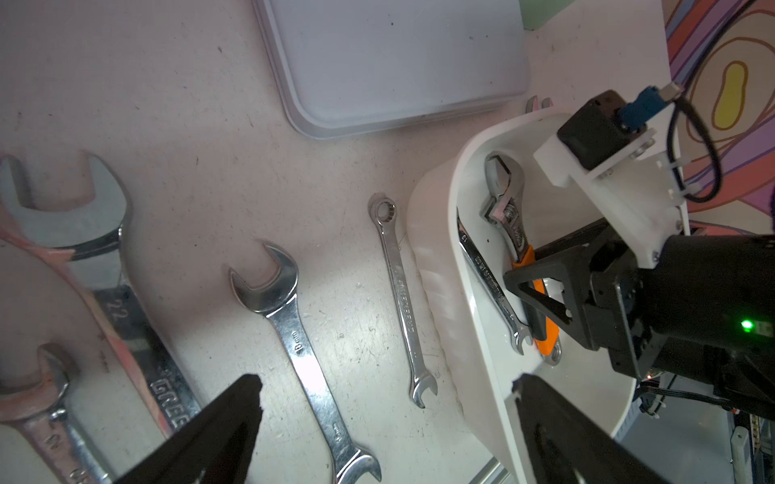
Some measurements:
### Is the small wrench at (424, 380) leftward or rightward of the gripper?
right

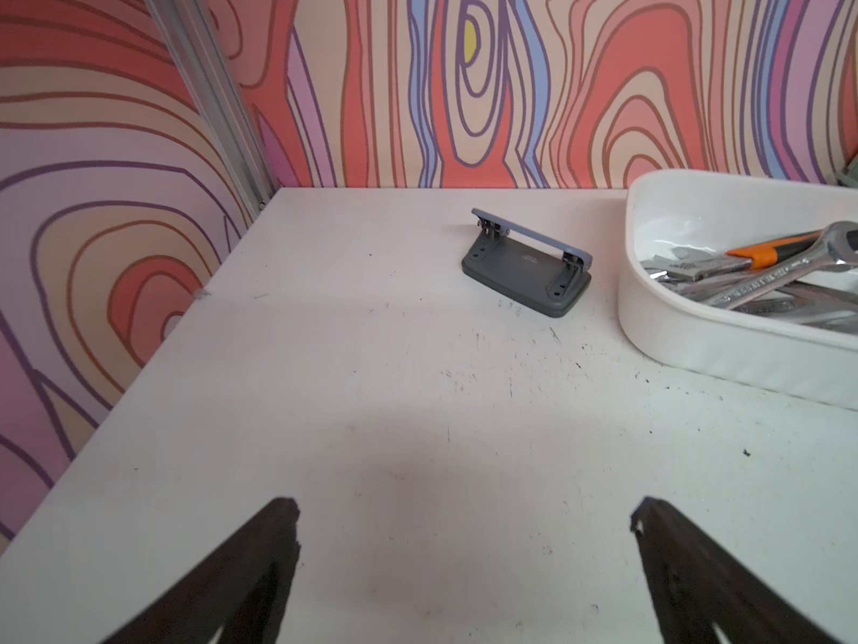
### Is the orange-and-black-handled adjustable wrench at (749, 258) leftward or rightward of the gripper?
right

